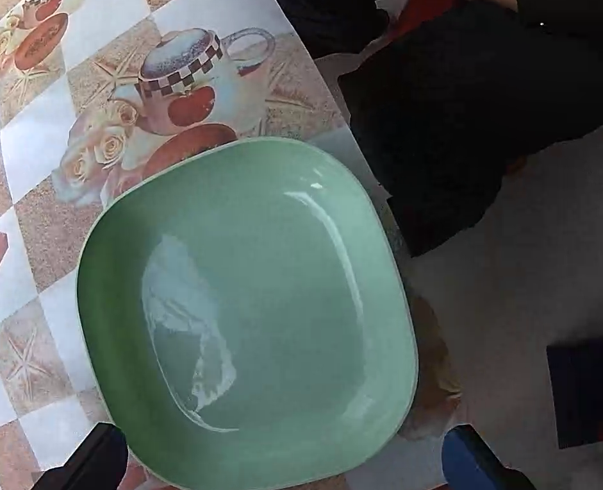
Q1. Between the surface at <38, 145> and the surface at <95, 275>, which is at greater depth?
A1. the surface at <38, 145>

Q2. I need the actual distance from the green plate at pixel <245, 320> to the surface at <95, 275>, not the on-screen one.
A2. approximately 0.074 meters

Q3. How far is the green plate at pixel <245, 320> from me, looking through this camera?
A3. approximately 0.163 meters

Q4. From the camera, how far is the surface at <79, 181>?
A4. approximately 0.188 meters

Q5. Estimate, in the real 3D scene, the distance from the surface at <180, 477> to the surface at <200, 341>.
A5. approximately 0.064 meters

